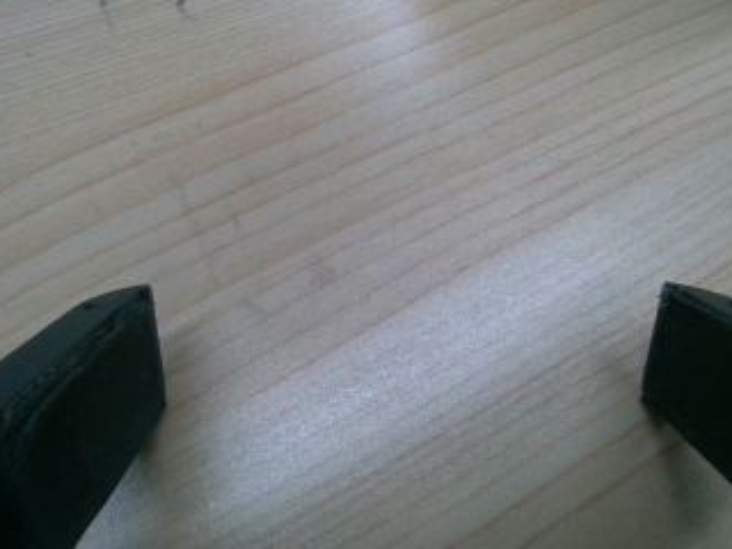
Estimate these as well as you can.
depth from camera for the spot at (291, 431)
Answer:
Approximately 9.4 cm
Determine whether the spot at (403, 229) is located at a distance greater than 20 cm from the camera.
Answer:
No
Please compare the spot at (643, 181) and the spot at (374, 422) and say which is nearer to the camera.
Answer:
The spot at (374, 422)
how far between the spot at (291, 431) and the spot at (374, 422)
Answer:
Approximately 1.6 cm
